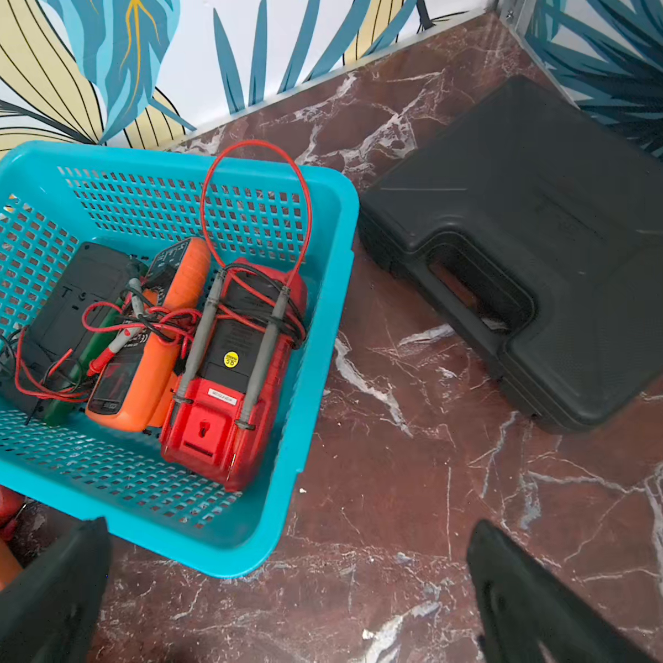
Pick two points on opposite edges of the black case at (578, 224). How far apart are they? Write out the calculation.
Physical span ≈ 18.7 cm
Opposite edges: (462, 336), (650, 156)
Span in pixels = √((650 − 462)² + (336 − 156)²) = 260 px
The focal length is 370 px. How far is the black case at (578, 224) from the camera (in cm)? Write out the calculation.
Distance from the camera = focal length × physical span / span in pixels = 370 × 18.7 / 260 = 26.6 cm
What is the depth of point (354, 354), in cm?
34.1
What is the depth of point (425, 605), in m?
0.271
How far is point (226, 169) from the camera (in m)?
0.303
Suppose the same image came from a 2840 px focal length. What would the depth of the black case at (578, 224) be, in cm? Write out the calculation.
Distance from the camera = focal length × physical span / span in pixels = 2840 × 18.7 / 260 = 204.3 cm
